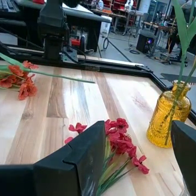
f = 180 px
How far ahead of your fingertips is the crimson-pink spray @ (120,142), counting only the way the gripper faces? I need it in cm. 14.2 centimetres
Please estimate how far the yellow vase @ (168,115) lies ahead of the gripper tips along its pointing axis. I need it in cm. 20.3 centimetres
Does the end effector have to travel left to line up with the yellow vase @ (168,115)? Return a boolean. False
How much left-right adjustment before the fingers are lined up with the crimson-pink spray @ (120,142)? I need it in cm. Left by 1.6 centimetres
